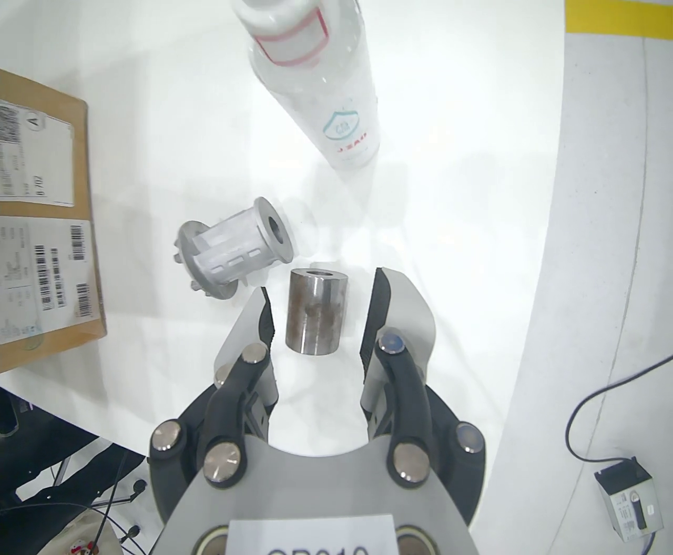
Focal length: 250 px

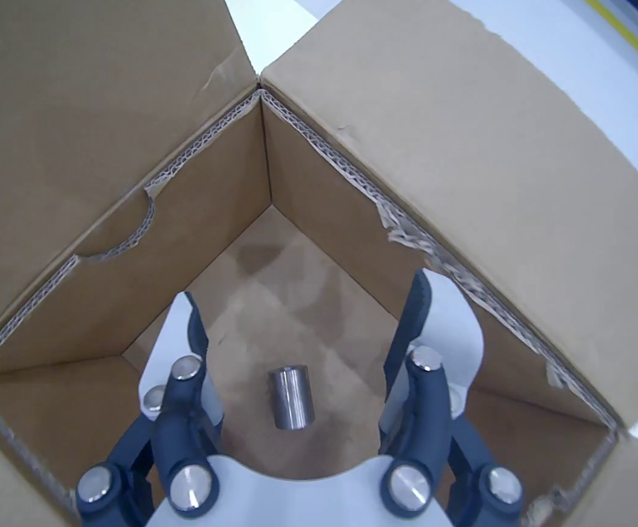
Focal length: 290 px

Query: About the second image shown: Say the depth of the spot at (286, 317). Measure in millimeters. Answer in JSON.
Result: {"answer_mm": 299}
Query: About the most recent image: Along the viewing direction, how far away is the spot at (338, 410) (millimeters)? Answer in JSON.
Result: {"answer_mm": 285}
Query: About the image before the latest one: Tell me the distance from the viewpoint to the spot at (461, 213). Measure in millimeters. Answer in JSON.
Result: {"answer_mm": 161}
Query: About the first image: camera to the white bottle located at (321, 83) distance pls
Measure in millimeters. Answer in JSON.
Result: {"answer_mm": 79}
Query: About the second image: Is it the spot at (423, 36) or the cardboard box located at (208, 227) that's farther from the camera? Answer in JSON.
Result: {"answer": "cardboard box located at (208, 227)"}
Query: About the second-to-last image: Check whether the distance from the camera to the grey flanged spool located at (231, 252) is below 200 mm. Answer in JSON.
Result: {"answer": true}
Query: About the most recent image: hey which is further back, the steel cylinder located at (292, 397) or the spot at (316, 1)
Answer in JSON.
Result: {"answer": "spot at (316, 1)"}
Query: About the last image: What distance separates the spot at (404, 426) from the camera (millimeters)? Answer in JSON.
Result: {"answer_mm": 68}
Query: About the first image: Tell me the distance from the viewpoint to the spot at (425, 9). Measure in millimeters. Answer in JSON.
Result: {"answer_mm": 145}
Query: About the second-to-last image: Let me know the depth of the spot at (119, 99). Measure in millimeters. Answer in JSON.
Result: {"answer_mm": 210}
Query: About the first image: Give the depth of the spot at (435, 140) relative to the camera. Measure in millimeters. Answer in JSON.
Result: {"answer_mm": 157}
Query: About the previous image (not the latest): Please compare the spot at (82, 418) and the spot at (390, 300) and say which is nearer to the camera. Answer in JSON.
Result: {"answer": "spot at (390, 300)"}
